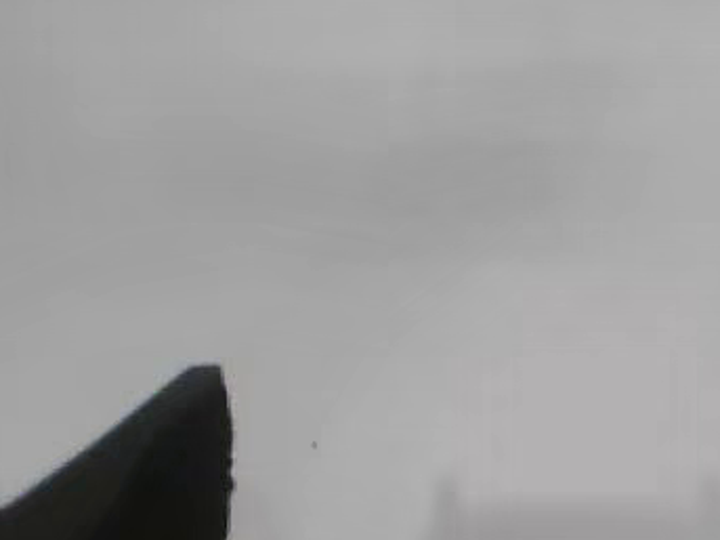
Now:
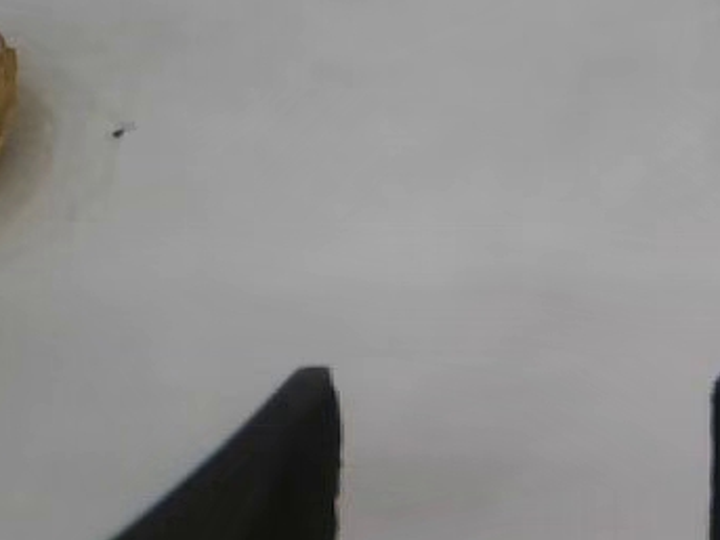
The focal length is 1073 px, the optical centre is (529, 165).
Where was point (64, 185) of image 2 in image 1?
out of view
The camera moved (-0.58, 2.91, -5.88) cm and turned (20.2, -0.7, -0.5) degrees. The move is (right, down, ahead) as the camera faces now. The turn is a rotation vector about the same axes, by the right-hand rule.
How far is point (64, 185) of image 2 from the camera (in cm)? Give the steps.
Same point in image 1: out of view, so can't triangulate
Depth by eye ≈ 43.3 cm
